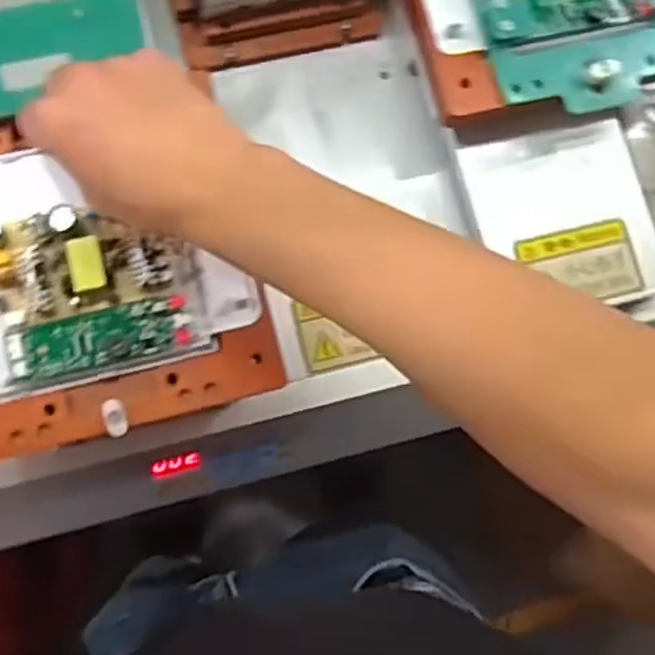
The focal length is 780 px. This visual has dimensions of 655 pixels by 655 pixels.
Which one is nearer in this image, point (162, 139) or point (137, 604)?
point (162, 139)

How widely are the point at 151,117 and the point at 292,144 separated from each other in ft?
0.651

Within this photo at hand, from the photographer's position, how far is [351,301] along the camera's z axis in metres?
0.351

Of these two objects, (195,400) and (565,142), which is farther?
(565,142)

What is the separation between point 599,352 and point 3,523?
375mm

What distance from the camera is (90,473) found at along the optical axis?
0.506 metres

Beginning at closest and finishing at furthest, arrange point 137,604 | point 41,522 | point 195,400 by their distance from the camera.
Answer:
1. point 195,400
2. point 41,522
3. point 137,604

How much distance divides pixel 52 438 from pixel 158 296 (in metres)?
0.099

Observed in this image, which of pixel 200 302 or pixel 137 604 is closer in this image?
pixel 200 302

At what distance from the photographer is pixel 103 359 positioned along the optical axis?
42.4 cm

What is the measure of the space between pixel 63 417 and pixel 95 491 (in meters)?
0.101

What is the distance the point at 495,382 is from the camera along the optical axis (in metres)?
0.334

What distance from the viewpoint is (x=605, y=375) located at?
31.1cm

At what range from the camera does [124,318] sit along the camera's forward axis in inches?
16.87

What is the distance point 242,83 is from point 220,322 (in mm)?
186

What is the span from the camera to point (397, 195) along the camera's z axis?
53.6 centimetres

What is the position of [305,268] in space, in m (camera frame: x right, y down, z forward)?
(-0.011, -0.027, 0.351)

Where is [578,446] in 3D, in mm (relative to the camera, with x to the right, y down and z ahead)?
(97, 46, 320)

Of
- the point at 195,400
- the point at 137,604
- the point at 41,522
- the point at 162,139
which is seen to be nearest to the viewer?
the point at 162,139

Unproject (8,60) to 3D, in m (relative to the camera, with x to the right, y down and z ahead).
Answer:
(-0.177, -0.148, 0.410)

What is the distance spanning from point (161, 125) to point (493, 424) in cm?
19.5

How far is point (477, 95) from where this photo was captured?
1.619 feet

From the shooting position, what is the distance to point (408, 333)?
13.70 inches
